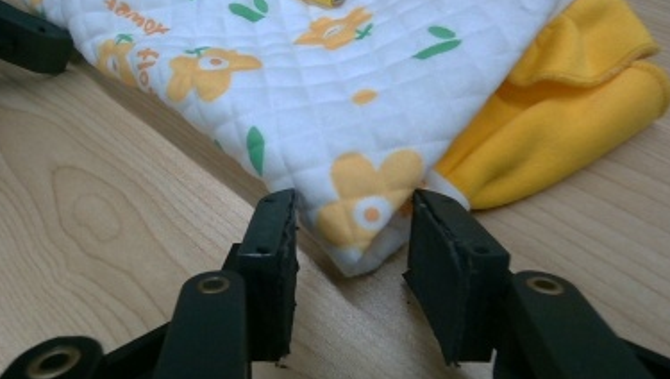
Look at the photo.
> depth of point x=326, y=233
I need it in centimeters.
Roughly 8.8 cm.
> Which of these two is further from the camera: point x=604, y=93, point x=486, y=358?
Point x=604, y=93.
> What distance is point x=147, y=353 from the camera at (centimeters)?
Roughly 6.2 cm.
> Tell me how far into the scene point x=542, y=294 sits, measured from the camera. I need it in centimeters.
Roughly 6.4 cm.
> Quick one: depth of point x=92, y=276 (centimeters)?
Roughly 11.9 cm.
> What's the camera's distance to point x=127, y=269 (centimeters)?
Roughly 12.0 cm.
